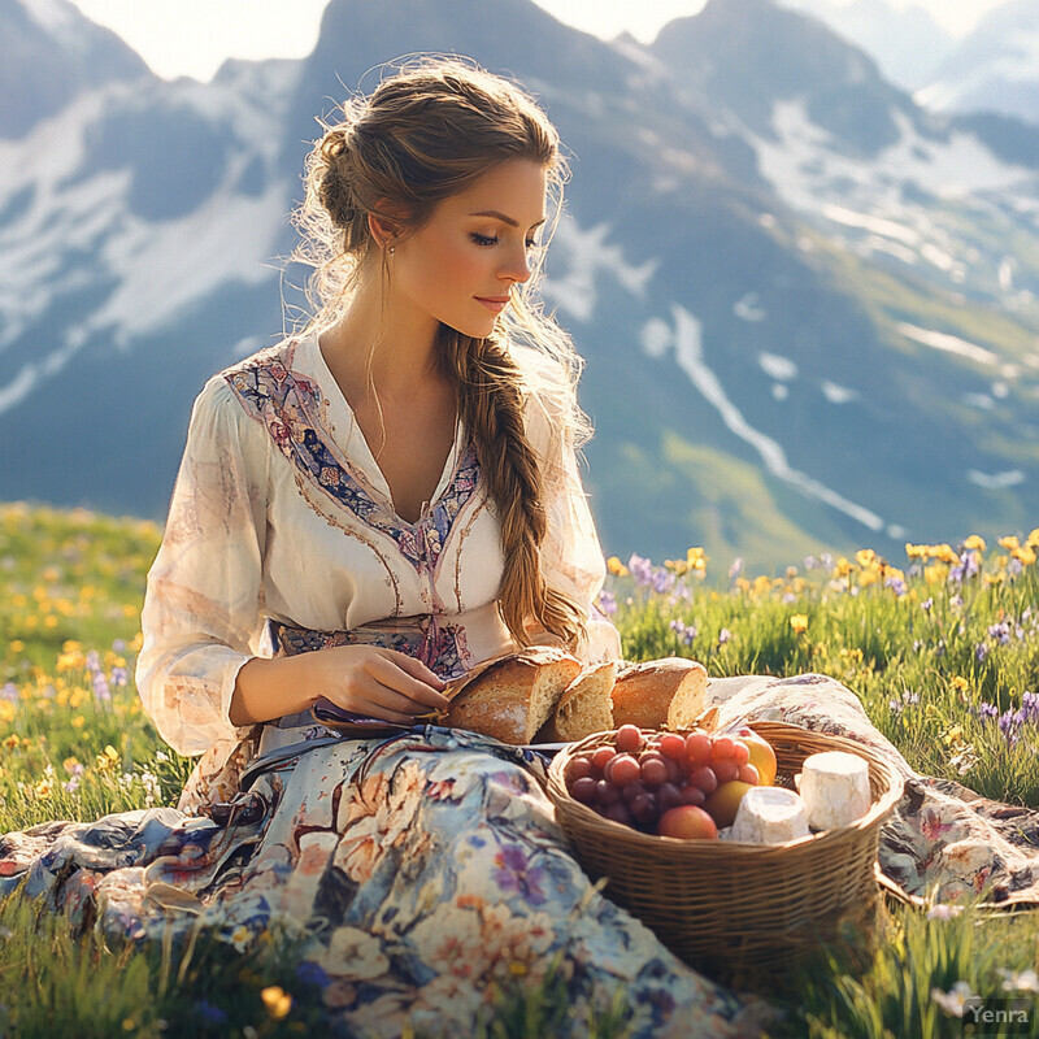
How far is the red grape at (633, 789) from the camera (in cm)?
257.2
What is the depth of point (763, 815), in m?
2.455
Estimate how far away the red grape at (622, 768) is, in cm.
258.6
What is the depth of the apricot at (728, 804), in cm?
262.8
